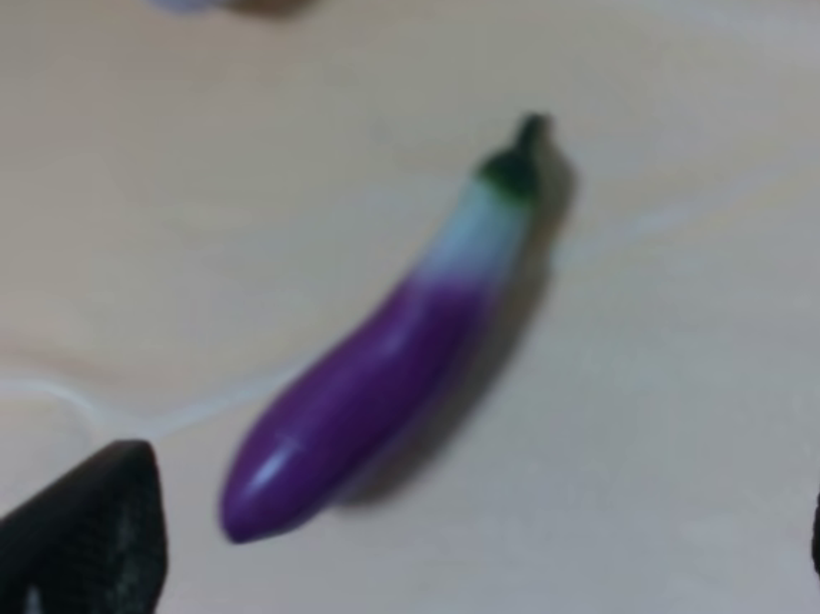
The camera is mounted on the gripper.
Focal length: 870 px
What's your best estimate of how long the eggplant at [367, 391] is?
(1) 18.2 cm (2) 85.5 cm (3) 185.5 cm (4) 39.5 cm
1
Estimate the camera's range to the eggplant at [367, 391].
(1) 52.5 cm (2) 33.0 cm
2
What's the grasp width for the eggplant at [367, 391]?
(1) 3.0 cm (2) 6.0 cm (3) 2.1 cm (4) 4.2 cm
4
